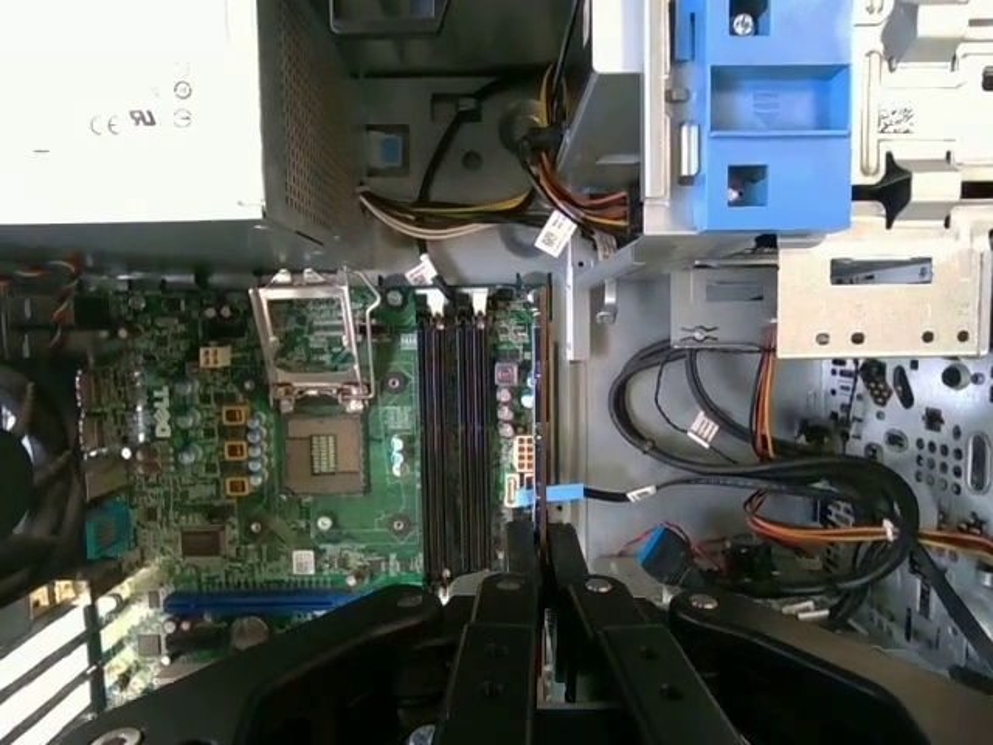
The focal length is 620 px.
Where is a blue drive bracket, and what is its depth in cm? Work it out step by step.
Pixel: (764, 65)
Edge pixels: (689, 116), (851, 116)
Apparent size = 851 - 689 = 162 px
True size ≈ 4.2 cm
Depth = focal length · true size / apparent size = 620 · 4.2 / 162 = 16.1 cm
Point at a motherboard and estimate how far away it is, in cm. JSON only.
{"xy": [273, 495], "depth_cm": 32.0}
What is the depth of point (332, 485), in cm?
31.8
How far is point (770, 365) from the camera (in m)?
0.268
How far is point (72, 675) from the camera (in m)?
0.309
